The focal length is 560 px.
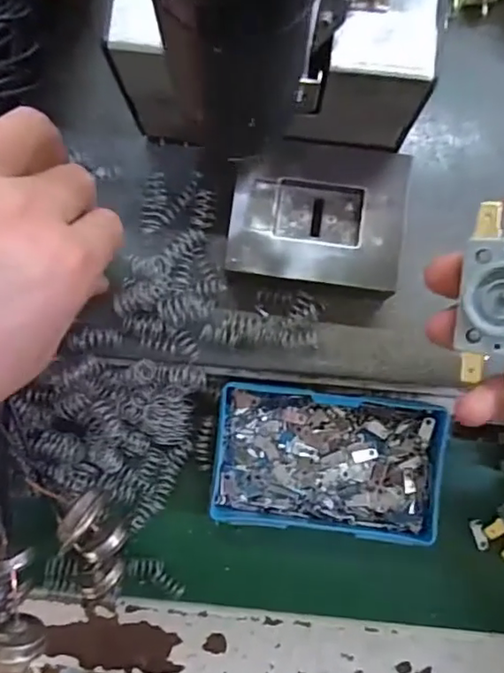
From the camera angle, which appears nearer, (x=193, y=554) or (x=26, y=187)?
(x=26, y=187)

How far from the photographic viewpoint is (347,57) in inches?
8.32

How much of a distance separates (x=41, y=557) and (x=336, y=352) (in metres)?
0.19

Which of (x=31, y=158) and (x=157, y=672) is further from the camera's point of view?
(x=157, y=672)

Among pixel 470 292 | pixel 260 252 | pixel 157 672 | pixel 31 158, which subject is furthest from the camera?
pixel 157 672

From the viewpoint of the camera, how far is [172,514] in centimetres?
30.2

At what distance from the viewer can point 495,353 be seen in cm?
18.4

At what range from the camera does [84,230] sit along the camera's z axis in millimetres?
215

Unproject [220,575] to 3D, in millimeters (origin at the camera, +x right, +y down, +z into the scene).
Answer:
(-17, 130, 304)

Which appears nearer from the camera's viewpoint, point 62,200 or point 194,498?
point 62,200

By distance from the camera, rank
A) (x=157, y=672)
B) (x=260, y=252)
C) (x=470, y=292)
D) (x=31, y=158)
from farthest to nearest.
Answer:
(x=157, y=672)
(x=260, y=252)
(x=31, y=158)
(x=470, y=292)

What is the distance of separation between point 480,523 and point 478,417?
5.56 inches

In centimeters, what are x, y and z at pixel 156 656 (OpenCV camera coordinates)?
(-5.1, 17.1, 29.7)

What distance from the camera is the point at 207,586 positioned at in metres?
0.30

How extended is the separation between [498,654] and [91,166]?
0.33 meters

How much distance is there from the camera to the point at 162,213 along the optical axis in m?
0.28

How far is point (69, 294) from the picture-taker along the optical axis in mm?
198

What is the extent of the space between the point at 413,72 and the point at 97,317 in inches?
6.79

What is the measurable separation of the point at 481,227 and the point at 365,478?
15.7 cm

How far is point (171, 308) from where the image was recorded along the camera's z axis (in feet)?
0.89

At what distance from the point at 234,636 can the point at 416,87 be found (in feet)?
0.91

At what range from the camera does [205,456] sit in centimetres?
30.1

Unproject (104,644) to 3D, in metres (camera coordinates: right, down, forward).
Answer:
(-0.079, 0.165, 0.298)
